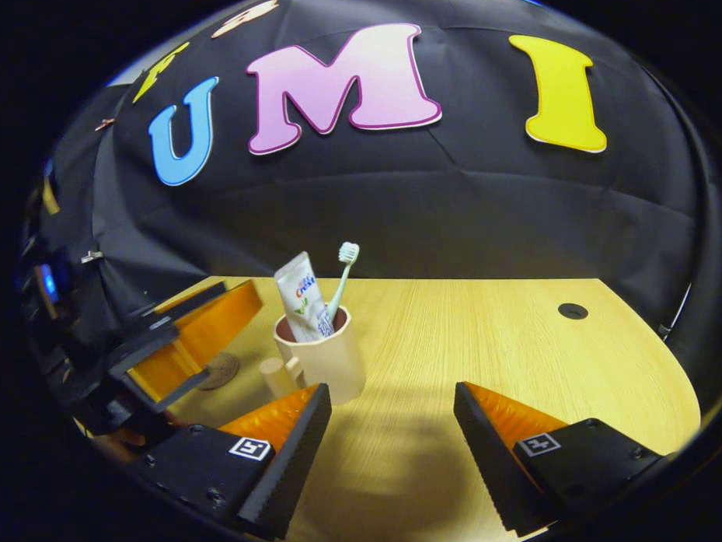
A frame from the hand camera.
In camera coordinates, the point at (394, 288) has a depth of 451 mm.
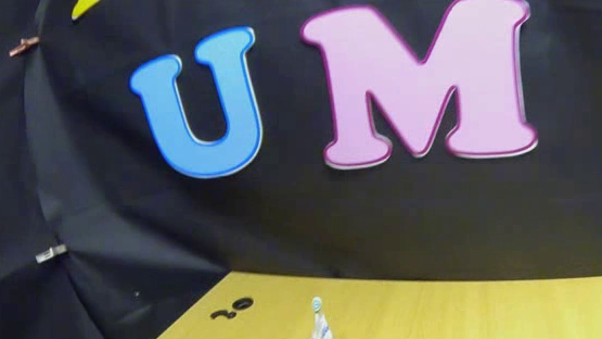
In camera coordinates, the point at (598, 86) has a depth of 375 mm.
